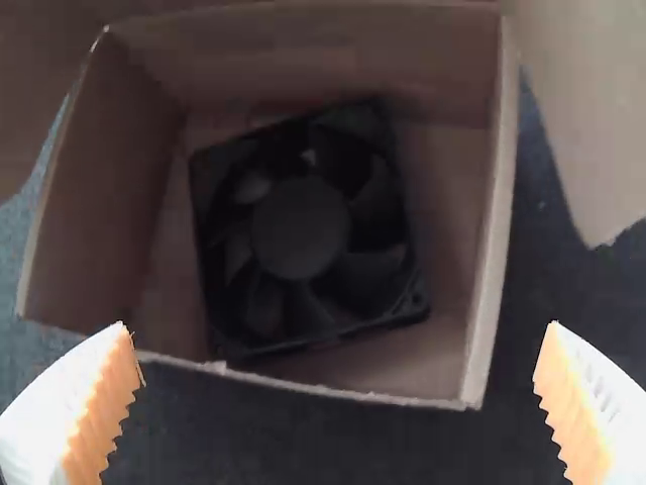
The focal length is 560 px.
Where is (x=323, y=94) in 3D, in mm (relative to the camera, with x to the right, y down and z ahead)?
(-3, -79, 267)

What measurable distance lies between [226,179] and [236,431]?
123 millimetres

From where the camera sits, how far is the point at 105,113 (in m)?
0.239

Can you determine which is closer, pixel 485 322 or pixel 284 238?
pixel 485 322

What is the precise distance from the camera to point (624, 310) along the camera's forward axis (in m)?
0.229

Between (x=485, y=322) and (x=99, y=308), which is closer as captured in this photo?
(x=485, y=322)

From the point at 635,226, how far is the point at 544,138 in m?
0.065

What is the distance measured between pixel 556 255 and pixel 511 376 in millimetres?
60

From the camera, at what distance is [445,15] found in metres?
0.192

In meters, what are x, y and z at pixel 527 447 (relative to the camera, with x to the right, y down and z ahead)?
(0.089, 0.087, 0.224)

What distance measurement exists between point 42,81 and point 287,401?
0.611 feet

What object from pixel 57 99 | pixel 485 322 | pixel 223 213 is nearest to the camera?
pixel 485 322

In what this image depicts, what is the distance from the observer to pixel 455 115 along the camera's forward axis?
0.261 m

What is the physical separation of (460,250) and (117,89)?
0.183 metres

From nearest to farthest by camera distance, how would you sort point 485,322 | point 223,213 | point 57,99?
point 485,322 → point 57,99 → point 223,213

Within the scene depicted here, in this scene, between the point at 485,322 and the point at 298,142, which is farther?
the point at 298,142

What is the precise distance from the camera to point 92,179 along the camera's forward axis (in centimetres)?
23.7

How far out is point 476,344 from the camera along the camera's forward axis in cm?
15.7

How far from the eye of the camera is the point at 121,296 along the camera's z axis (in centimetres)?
26.6

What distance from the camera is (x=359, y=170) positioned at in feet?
0.829

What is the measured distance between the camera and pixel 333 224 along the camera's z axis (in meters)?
0.245

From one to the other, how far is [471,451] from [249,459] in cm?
10.4

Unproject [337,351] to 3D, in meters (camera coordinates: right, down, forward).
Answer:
(0.003, 0.044, 0.252)
